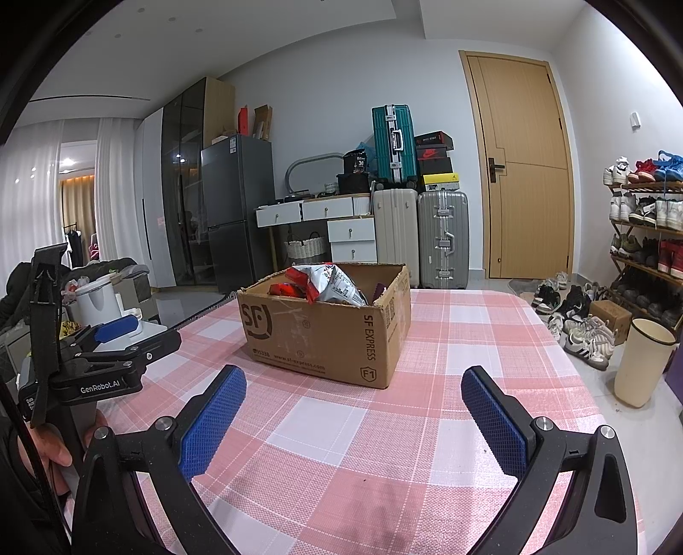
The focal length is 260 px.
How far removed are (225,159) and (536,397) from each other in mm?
2876

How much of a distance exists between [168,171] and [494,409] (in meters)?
3.730

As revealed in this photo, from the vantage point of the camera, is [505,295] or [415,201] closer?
[505,295]

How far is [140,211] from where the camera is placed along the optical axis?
102.07 inches

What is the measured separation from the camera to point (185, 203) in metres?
2.523

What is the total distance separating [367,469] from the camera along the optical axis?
19.7cm

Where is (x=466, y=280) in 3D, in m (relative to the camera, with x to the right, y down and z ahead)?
(0.936, -0.120, 2.033)

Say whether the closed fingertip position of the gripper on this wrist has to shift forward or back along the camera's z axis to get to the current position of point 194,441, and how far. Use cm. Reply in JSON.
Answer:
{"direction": "back", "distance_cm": 7.2}

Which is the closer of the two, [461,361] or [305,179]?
[461,361]

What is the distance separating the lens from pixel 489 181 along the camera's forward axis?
6.982 feet

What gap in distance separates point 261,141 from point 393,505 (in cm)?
304.4

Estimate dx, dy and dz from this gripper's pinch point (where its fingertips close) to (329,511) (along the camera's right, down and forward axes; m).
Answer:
(-0.020, 0.136, 0.026)

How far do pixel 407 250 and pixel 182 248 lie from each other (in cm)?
269.7

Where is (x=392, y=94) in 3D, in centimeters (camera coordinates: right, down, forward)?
(39.1, -204.5, 206.3)

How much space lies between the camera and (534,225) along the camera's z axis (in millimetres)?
2099

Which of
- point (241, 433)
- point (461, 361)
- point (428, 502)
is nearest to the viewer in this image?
point (428, 502)

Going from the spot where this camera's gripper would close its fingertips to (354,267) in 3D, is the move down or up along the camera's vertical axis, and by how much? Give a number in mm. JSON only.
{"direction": "up", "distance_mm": 84}

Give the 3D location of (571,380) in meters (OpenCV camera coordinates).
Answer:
(0.300, 0.117, 0.252)

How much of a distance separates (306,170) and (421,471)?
2.823 m

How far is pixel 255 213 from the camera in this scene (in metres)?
2.451

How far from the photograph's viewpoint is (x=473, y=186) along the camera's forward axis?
219.3cm

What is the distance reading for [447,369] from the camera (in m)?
0.337

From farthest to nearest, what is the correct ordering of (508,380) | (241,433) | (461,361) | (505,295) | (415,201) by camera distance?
(415,201)
(505,295)
(461,361)
(508,380)
(241,433)

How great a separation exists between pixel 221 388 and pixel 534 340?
46.2 cm

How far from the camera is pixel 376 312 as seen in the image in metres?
0.275

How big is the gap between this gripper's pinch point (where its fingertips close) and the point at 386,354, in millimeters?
171

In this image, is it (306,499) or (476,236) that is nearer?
(306,499)
